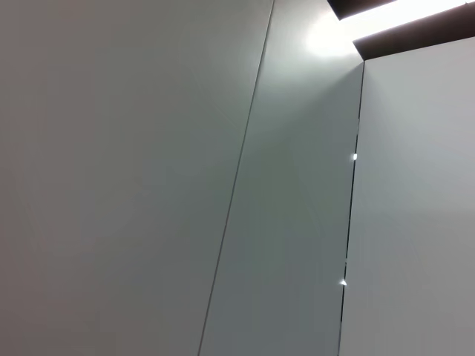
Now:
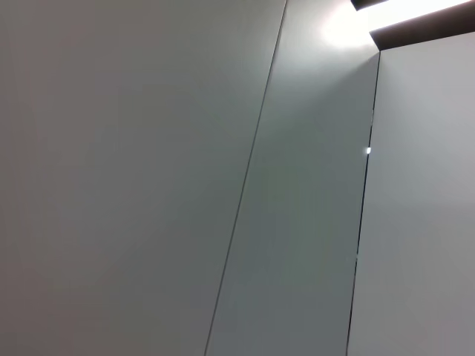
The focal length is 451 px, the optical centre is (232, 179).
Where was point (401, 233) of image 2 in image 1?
[388, 238]
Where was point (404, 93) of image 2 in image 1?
[388, 101]
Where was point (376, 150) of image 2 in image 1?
[363, 158]
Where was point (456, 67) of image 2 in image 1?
[438, 75]
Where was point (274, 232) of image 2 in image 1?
[264, 239]
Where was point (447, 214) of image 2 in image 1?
[433, 218]
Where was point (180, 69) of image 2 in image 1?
[167, 81]
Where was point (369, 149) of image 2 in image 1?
[355, 155]
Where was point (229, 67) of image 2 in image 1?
[216, 78]
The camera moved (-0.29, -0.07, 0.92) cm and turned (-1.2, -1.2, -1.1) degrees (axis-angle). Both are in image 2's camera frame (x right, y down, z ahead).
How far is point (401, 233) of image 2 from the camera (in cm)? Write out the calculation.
In image 1: (388, 238)
Lens distortion: small
Corrected for the turn = (388, 238) rotated by (1.2, 1.2, 1.1) degrees = (397, 232)
Shift in x = 397 − 401 = -4 px, too small to triangulate
Estimated depth ≈ 90.2 cm
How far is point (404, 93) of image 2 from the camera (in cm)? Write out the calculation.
In image 1: (388, 101)
Lens distortion: small
Corrected for the turn = (388, 101) rotated by (1.2, 1.2, 1.1) degrees = (401, 94)
Shift in x = 401 − 404 = -3 px, too small to triangulate
Estimated depth ≈ 102.3 cm
